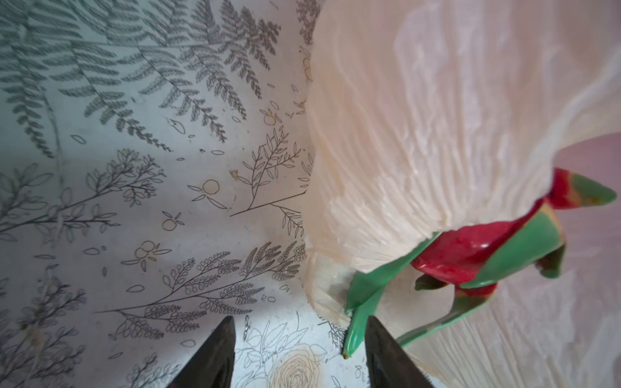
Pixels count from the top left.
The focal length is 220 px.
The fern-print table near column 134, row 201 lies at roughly 10.4 centimetres from the camera.
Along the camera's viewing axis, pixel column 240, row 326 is 12.5 centimetres out.
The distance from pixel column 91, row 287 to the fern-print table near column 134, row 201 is 3.8 centimetres.
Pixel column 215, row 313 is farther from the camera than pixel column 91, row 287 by 2.4 centimetres.
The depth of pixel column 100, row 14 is 10.3 centimetres.
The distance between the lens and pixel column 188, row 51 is 12.1 centimetres.
